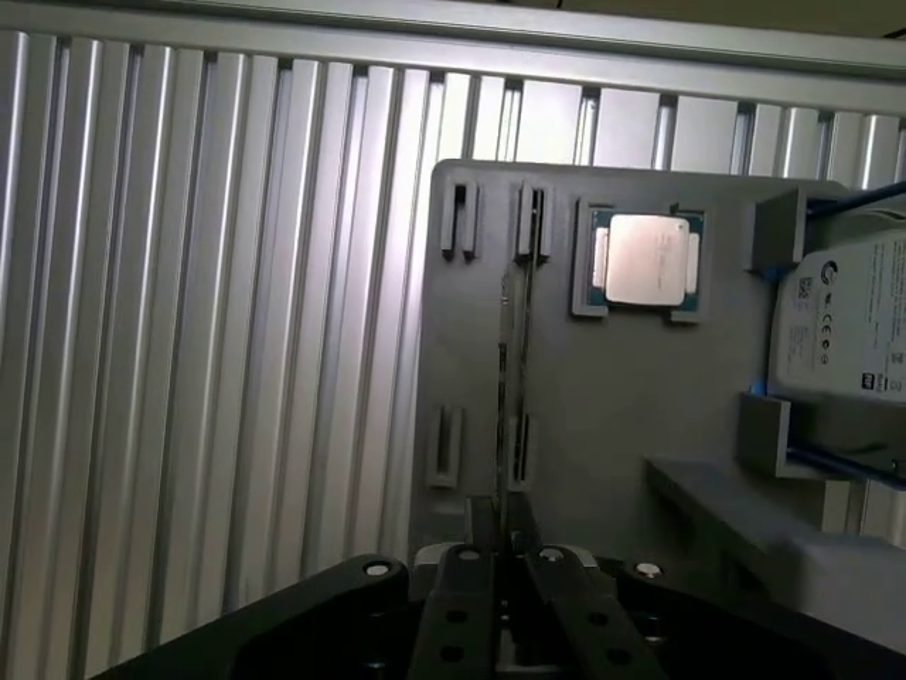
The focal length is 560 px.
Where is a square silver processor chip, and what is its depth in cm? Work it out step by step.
Pixel: (646, 244)
Endpoints: (644, 305), (649, 216)
Span in the image = sqrt((649 - 644)^2 + (305 - 216)^2) = 89 px
Physical span ≈ 4.2 cm
Distance = focal length * physical span / span in the image = 560 * 4.2 / 89 = 26.4 cm
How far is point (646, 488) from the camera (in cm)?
27.7
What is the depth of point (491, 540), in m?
0.119
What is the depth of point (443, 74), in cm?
28.8
